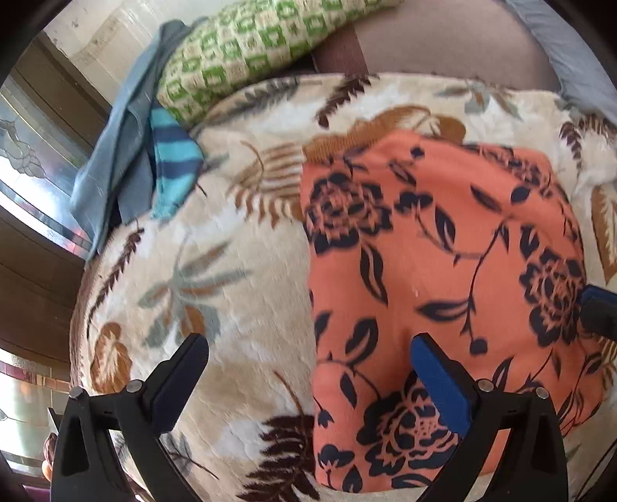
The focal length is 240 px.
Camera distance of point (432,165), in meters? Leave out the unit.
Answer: 0.162
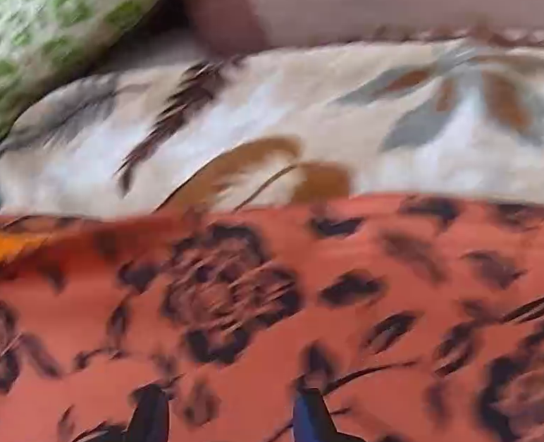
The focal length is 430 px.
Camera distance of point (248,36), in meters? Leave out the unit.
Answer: 0.421
